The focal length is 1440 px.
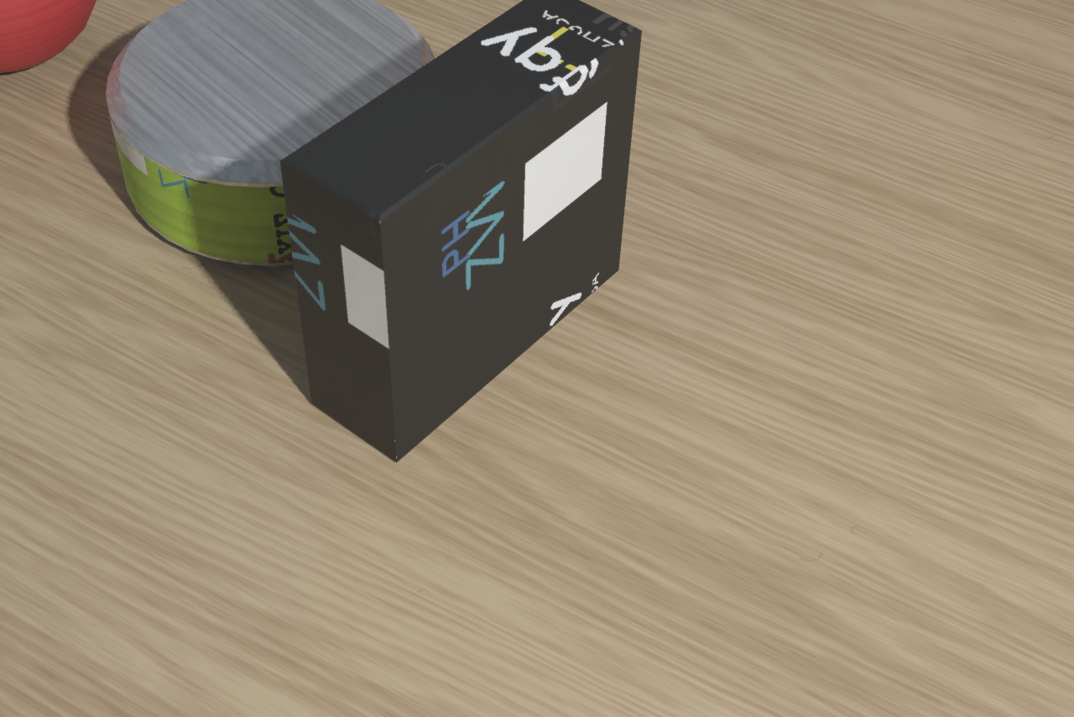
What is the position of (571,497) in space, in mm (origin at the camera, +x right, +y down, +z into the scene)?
(8, 31, 323)

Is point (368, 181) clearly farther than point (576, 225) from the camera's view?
No

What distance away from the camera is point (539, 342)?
1.166 ft

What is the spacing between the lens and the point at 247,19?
38.4 cm

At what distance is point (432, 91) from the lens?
30.1 centimetres

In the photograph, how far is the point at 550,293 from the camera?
347 mm

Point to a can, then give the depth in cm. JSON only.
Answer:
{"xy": [243, 110], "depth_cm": 35.8}

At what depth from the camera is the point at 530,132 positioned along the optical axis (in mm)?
302

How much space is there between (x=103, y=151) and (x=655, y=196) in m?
0.153

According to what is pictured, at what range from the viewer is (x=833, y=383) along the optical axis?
13.74 inches

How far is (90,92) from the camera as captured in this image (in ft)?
1.371

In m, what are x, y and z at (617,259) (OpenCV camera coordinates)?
(0.020, -0.025, 0.369)

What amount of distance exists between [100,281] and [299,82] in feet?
0.234

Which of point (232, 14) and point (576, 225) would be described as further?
point (232, 14)

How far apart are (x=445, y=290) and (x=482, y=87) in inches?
1.69

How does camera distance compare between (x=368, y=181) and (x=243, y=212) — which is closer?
(x=368, y=181)

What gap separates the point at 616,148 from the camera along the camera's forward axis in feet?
1.106

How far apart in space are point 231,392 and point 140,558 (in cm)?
4.9
